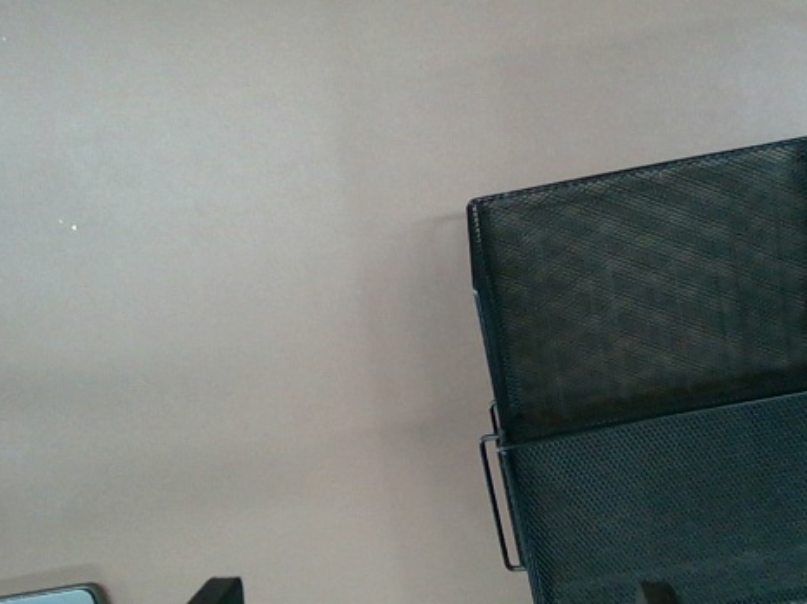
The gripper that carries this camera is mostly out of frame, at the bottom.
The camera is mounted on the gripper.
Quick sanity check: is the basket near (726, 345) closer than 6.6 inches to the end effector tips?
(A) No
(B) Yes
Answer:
A
